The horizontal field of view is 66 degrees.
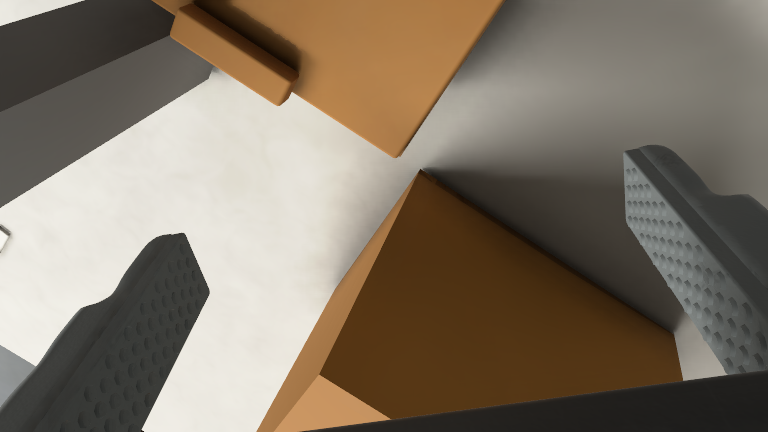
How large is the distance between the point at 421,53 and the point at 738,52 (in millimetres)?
194

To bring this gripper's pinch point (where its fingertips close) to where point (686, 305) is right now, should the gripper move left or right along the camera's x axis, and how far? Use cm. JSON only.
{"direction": "right", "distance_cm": 5.3}

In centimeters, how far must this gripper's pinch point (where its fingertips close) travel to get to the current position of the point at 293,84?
14.5

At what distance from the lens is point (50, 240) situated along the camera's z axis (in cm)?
56.4

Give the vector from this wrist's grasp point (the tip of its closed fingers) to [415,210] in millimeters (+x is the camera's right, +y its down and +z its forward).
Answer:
(16, -6, 226)

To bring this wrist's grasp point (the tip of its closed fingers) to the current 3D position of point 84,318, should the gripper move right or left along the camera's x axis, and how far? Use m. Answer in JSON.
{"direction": "left", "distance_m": 0.067}

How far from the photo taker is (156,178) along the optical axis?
48.9cm

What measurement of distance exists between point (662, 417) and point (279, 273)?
46.3 cm

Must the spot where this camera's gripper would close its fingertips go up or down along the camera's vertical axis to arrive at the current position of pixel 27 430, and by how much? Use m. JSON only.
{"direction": "down", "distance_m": 0.032}

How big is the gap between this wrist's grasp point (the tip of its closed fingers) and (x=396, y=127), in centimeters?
13.4

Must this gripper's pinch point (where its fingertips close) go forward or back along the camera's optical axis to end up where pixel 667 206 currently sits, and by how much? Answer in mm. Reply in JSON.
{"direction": "back", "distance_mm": 36}

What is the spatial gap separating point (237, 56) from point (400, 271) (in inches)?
5.54

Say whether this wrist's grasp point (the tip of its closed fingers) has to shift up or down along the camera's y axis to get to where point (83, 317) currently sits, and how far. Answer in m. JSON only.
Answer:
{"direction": "down", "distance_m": 0.019}

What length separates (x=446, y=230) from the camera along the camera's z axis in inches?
14.96

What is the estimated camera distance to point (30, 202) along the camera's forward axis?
21.43 inches

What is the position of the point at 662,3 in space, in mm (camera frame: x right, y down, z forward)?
(152, -116, 326)

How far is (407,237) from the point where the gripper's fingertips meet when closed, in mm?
202

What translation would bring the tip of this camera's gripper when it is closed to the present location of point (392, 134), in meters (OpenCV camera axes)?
(0.000, -0.041, 0.128)

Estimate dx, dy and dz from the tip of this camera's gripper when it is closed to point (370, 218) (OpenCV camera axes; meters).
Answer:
(-0.015, -0.001, 0.299)

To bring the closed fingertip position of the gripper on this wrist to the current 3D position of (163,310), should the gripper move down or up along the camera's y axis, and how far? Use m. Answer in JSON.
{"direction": "down", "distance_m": 0.019}
